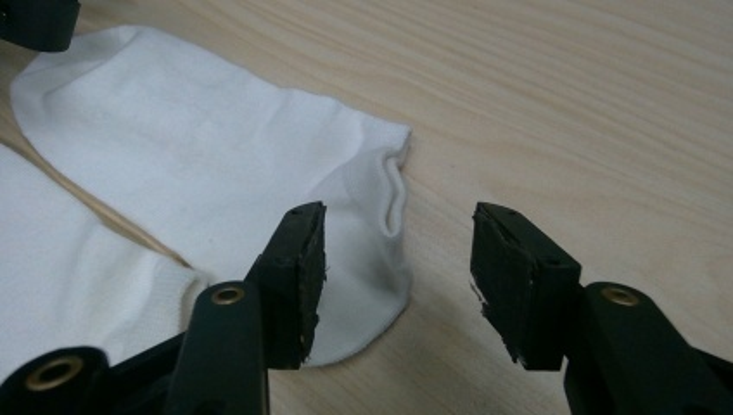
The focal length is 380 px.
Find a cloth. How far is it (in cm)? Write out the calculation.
Position in the image: (203, 147)
Edge pixels: (168, 247), (288, 90)
Size in pixels = sqrt((288 - 168)**2 + (247 - 90)**2) = 198 px
Real size ~ 8.0 cm
Depth = focal length * real size / size in pixels = 380 * 8.0 / 198 = 15.4 cm
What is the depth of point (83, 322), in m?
0.119
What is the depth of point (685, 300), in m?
0.121
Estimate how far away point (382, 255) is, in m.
0.127
